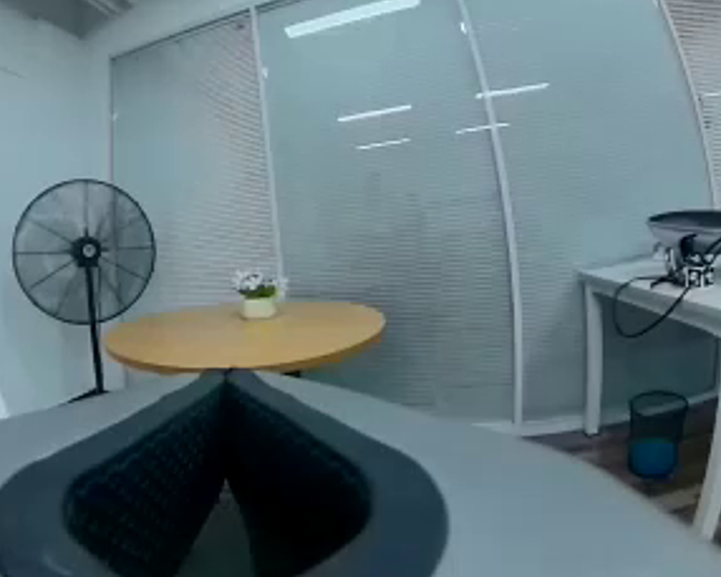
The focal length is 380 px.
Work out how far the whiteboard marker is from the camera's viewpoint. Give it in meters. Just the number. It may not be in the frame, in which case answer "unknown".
unknown
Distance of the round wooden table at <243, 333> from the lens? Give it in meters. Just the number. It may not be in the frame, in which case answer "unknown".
1.22
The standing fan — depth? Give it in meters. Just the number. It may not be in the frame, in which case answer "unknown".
1.63
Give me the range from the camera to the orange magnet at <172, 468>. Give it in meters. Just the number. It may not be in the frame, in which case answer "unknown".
unknown
